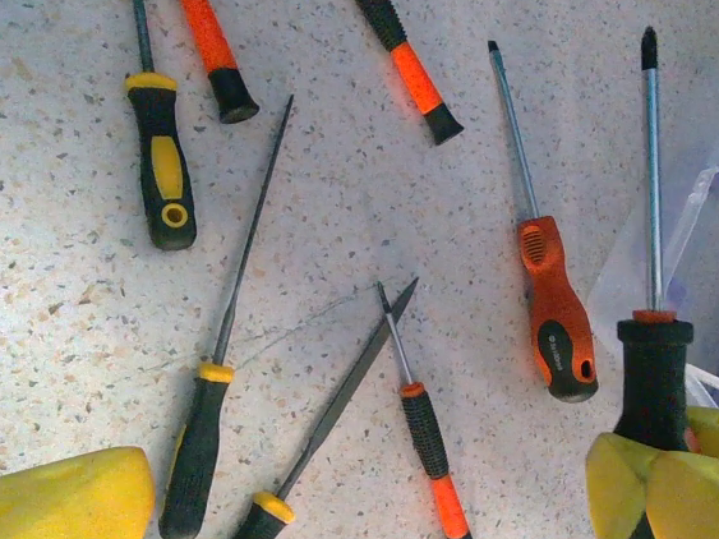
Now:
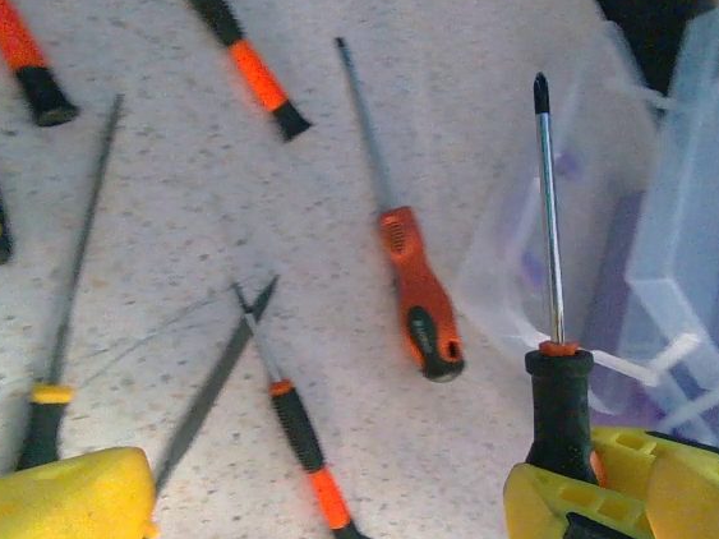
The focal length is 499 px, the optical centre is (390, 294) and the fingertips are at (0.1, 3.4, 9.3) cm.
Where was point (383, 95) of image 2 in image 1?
[531, 100]
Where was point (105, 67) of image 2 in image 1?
[281, 68]
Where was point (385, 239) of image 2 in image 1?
[522, 248]
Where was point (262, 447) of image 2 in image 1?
[389, 447]
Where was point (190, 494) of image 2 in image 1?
[321, 484]
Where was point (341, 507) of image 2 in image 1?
[458, 518]
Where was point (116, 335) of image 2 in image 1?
[270, 323]
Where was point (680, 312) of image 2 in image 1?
out of view
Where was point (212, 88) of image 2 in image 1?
[372, 90]
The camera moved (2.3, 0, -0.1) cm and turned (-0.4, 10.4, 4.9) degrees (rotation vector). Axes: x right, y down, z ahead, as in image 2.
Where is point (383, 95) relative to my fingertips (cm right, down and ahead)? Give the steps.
Same point in image 1: (531, 100)
Lens distortion: small
Corrected for the turn = (531, 100) rotated by (0.4, -10.4, -4.9) degrees = (421, 95)
Parallax in x = 421 - 383 = 38 px
Pixels from centre = 421 - 390 = 31 px
Depth = (focal length * move right - pixels from centre * move ahead) / parallax = (499 * 2.3 - 31 * (-0.1)) / 38 = (1147.7 - (-3.1)) / 38 = 1150.8 / 38 = 30.3 cm
Right of the camera = (x - centre x) * depth / focal length = (383 - 390) * 30.3 / 499 = -0.4 cm
Down from the camera = (y - centre y) * depth / focal length = (95 - 294) * 30.3 / 499 = -12.1 cm
Offset = (right, down, depth) - fingertips = (-0.4, -12.1, 30.3) - (0.1, 3.4, 9.3) = (-0.5, -15.5, 21.0) cm
Between the fingers? no
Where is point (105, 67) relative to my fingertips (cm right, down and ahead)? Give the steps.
Same point in image 1: (281, 68)
Lens distortion: small
Corrected for the turn = (281, 68) rotated by (0.4, -10.4, -4.9) degrees = (160, 64)
Parallax in x = 160 - 105 = 55 px
Pixels from centre = 160 - 390 = -230 px
Depth = (focal length * move right - pixels from centre * move ahead) / parallax = (499 * 2.3 - (-230) * (-0.1)) / 55 = (1147.7 - 23) / 55 = 1124.7 / 55 = 20.4 cm
Right of the camera ~ -11.8 cm
Down from the camera ~ -9.5 cm
Offset = (right, down, depth) - fingertips = (-11.8, -9.5, 20.4) - (0.1, 3.4, 9.3) = (-11.9, -12.9, 11.1) cm
Between the fingers? no
